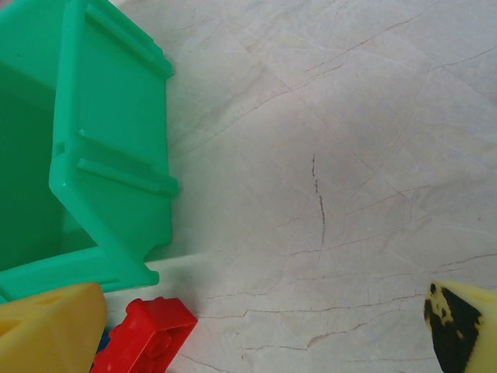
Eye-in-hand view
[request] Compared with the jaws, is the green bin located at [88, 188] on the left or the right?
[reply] Left
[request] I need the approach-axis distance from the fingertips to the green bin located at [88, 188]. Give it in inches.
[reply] 2.1 inches
